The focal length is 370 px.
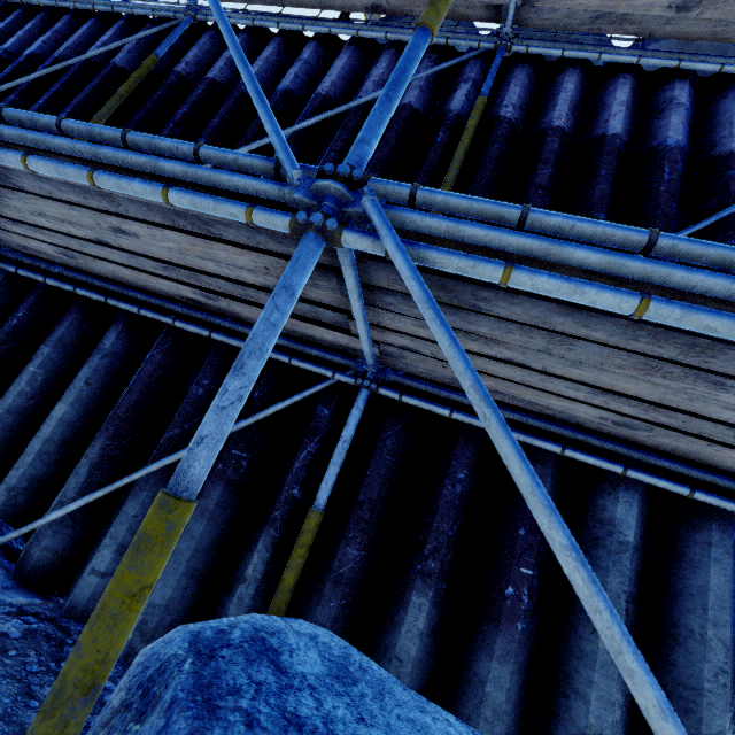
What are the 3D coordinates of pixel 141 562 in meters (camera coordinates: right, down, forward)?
(-0.51, 0.44, 0.83)

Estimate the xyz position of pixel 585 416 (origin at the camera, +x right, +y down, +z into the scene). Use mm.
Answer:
(1213, 272, 2049)

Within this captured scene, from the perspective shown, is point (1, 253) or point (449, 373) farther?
point (1, 253)

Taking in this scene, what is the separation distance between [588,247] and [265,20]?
566 cm

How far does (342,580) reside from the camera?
2227mm

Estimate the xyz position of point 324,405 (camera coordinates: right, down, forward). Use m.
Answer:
(-0.31, 0.28, 2.67)

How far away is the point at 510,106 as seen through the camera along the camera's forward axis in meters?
3.67

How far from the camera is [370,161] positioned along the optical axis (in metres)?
3.65

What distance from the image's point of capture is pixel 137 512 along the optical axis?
2518 millimetres

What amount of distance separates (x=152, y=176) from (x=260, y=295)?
0.85m

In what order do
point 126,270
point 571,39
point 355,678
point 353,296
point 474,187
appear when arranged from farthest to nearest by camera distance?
point 571,39 → point 474,187 → point 126,270 → point 353,296 → point 355,678

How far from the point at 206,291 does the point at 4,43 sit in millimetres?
6771

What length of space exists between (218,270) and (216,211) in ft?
3.19

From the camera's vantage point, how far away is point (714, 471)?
225 cm

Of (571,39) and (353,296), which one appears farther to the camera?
(571,39)

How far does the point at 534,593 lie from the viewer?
214 cm

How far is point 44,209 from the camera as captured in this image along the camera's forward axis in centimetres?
228

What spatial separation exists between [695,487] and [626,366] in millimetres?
1435

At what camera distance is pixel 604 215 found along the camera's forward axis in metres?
3.07

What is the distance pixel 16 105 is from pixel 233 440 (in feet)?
18.4

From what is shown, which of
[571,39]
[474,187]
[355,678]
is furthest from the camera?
[571,39]

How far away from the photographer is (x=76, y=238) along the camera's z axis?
252cm

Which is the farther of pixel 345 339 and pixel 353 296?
pixel 345 339
